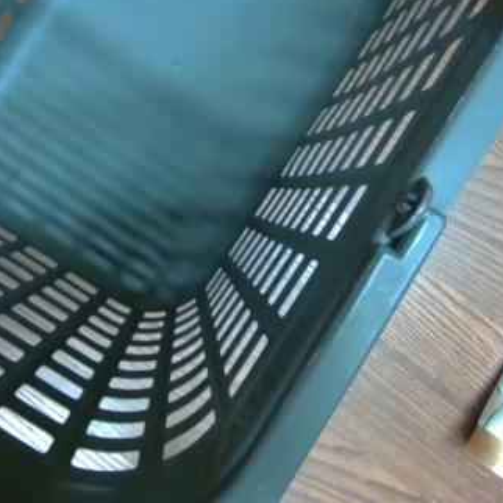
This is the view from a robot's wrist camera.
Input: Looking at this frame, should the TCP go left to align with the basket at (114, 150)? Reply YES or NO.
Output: YES
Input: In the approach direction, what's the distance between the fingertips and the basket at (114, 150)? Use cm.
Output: I'd say 32.9 cm.
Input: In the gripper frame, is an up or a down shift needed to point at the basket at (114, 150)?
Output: It's down in the gripper's frame.
